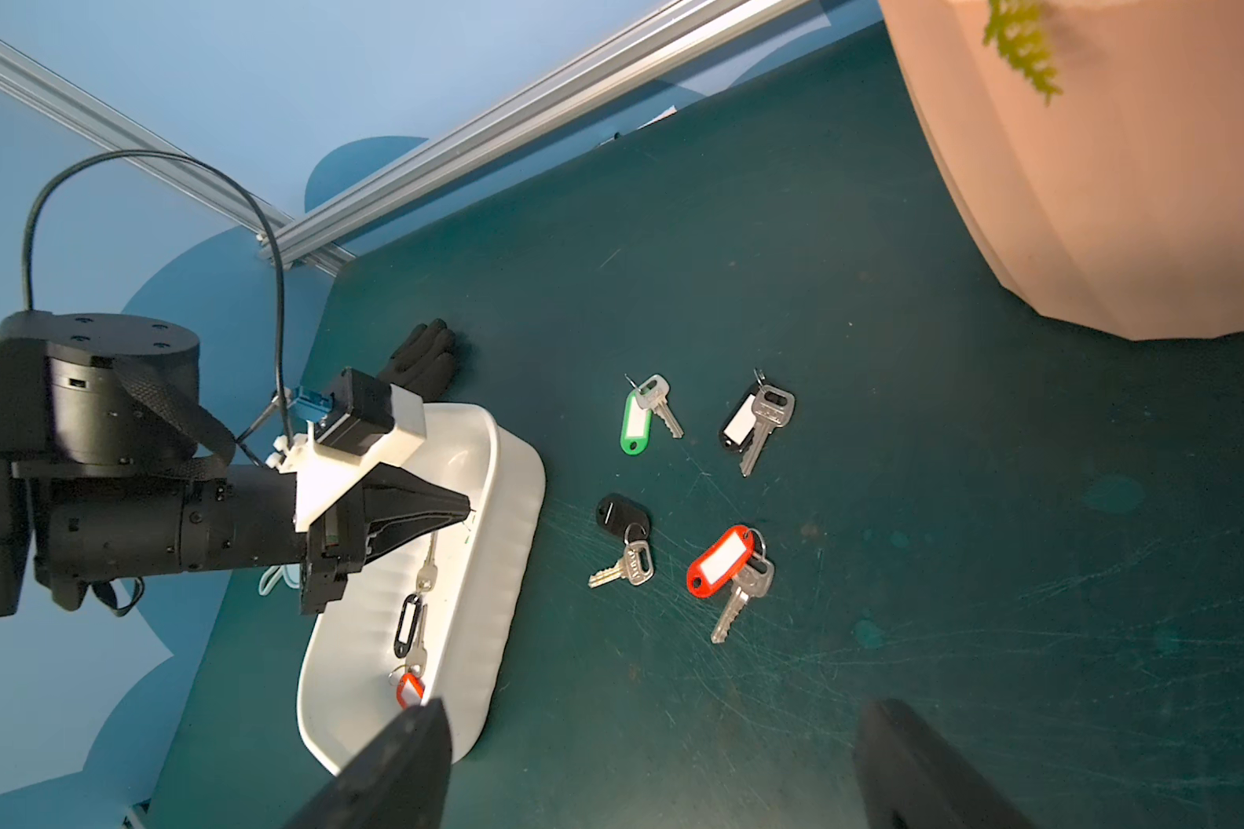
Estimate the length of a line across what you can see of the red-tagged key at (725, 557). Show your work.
Real size ~ 5.1 cm
Edges: (690, 591), (751, 533)
Apparent size = sqrt((751 - 690)**2 + (591 - 533)**2) = 84 px
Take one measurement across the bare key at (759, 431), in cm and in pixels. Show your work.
Real size ~ 5.3 cm
Edges: (740, 470), (781, 389)
Apparent size = sqrt((781 - 740)**2 + (470 - 389)**2) = 91 px
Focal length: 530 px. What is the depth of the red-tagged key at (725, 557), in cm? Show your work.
Depth = focal length * real size / apparent size = 530 * 5.1 / 84 = 32.2 cm
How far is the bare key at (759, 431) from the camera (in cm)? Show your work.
Depth = focal length * real size / apparent size = 530 * 5.3 / 91 = 30.9 cm
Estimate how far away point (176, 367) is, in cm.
24.7
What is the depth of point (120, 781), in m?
0.641
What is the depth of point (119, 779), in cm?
64.1
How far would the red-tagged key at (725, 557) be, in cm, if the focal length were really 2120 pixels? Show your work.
Depth = focal length * real size / apparent size = 2120 * 5.1 / 84 = 128.7 cm
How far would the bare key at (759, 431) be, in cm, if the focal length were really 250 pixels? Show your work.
Depth = focal length * real size / apparent size = 250 * 5.3 / 91 = 14.6 cm
